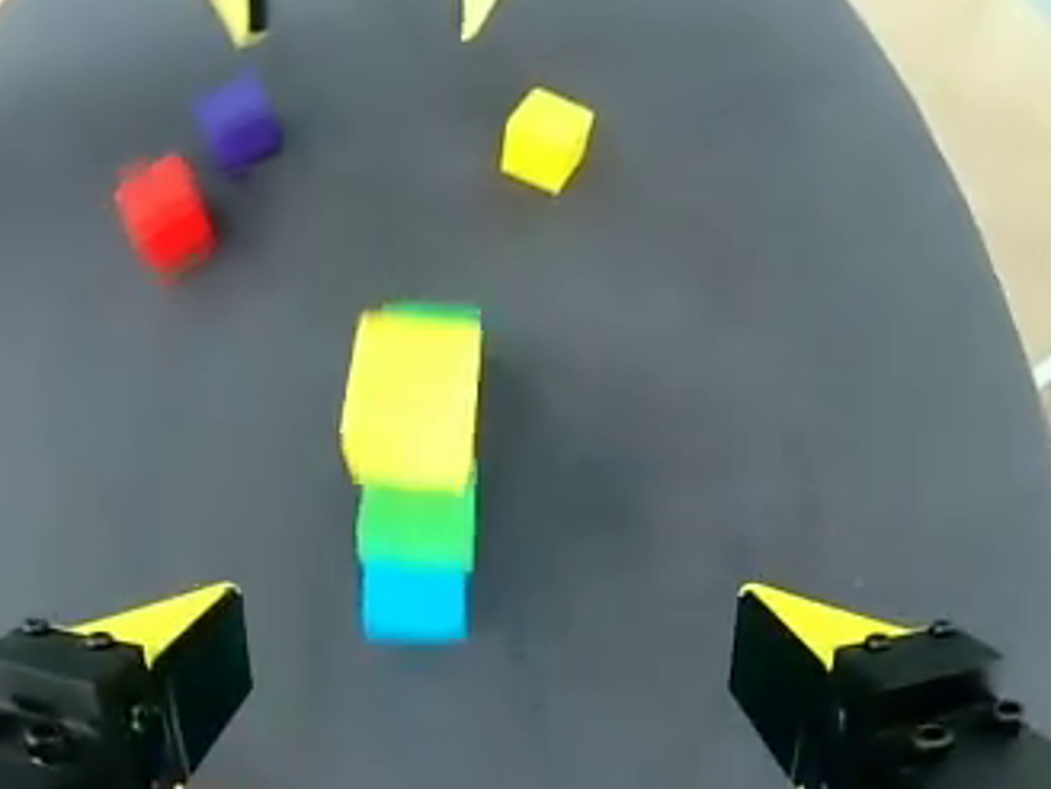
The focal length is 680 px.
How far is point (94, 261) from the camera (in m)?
0.26
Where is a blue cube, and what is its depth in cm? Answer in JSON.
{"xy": [418, 604], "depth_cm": 19.0}
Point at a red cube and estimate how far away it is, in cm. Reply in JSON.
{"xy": [168, 222], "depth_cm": 24.8}
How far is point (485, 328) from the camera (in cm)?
27.1
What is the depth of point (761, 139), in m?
0.35
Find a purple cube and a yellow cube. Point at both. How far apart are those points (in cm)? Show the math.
Purple cube: at (241, 126), depth ≈ 27.6 cm
Yellow cube: at (546, 133), depth ≈ 28.8 cm
Gap across the image ≈ 13.7 cm
Depth gap = 28.8 - 27.6 = 1.2 cm
Straight-line distance = √(gap across the image² + depth gap²) = √(13.7² + 1.2²) = 13.8 cm
